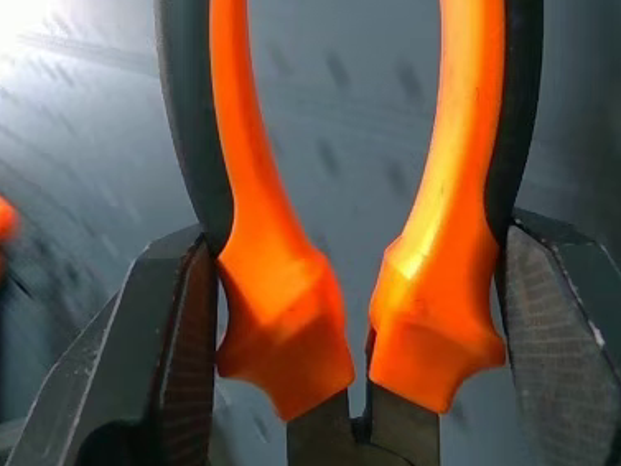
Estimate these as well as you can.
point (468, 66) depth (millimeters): 80
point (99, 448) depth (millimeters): 63
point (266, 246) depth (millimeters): 86
